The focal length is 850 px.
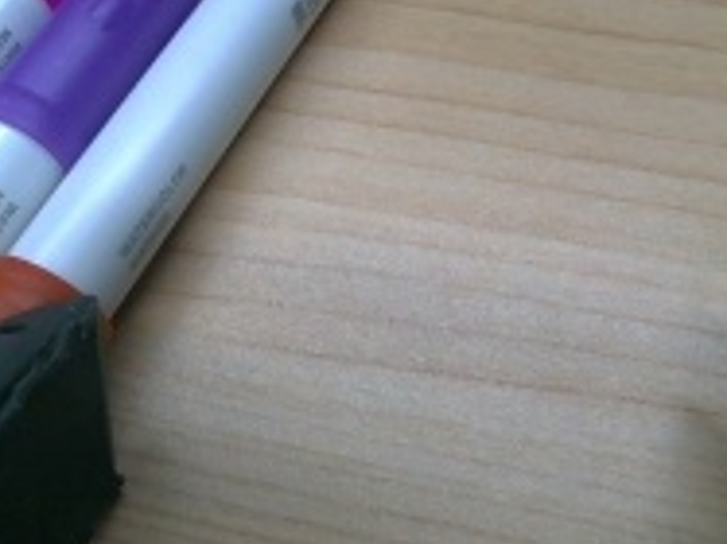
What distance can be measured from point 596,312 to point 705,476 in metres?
0.03

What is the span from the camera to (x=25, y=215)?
104 millimetres

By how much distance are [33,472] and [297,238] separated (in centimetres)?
6.1

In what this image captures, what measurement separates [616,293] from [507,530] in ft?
0.12

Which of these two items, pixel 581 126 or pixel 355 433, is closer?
pixel 355 433

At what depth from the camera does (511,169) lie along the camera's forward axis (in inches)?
4.92

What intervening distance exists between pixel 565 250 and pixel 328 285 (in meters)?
0.03

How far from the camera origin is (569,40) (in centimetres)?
13.7

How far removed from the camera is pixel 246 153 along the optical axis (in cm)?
12.6

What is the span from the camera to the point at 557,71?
0.13 meters

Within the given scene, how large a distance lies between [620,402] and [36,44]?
0.294 feet

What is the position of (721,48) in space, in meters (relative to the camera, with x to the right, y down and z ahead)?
(0.058, -0.036, 0.136)

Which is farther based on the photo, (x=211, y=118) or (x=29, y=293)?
(x=211, y=118)

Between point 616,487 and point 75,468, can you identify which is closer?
point 75,468

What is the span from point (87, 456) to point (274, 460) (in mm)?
33

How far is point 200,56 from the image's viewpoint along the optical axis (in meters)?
0.11

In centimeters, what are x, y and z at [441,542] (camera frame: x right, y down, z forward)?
(0.9, 3.2, 9.9)

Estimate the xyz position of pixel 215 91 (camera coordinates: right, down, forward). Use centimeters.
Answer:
(-2.0, -2.4, 11.4)

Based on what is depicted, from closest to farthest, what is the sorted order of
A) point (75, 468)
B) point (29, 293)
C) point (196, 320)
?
point (75, 468) < point (29, 293) < point (196, 320)

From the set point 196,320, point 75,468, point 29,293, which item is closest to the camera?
point 75,468

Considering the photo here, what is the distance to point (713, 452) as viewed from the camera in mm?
104

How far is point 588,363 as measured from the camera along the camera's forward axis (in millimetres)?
110

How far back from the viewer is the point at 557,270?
11.7cm
